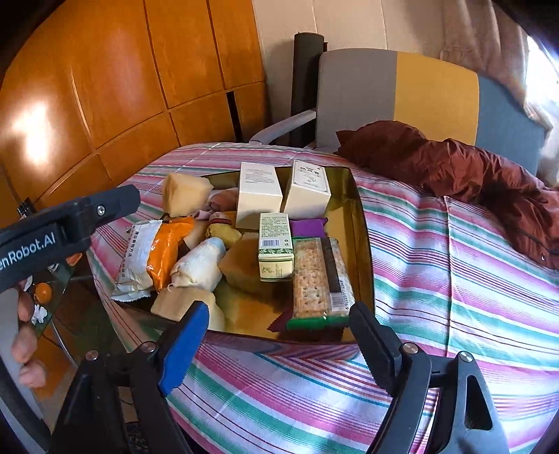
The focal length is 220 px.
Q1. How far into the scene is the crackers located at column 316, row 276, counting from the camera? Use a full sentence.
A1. From where the picture was taken, the crackers located at column 316, row 276 is about 181 millimeters away.

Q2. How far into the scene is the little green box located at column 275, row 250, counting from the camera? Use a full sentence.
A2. From where the picture was taken, the little green box located at column 275, row 250 is about 184 millimeters away.

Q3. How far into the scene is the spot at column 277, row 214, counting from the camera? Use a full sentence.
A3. From where the picture was taken, the spot at column 277, row 214 is about 228 millimeters away.

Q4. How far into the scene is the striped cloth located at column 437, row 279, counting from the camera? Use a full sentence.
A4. From where the picture was taken, the striped cloth located at column 437, row 279 is about 209 millimeters away.

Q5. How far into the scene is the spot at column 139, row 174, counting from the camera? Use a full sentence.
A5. From where the picture was taken, the spot at column 139, row 174 is about 626 millimeters away.

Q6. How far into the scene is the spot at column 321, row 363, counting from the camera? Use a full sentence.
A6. From where the picture was taken, the spot at column 321, row 363 is about 171 millimeters away.

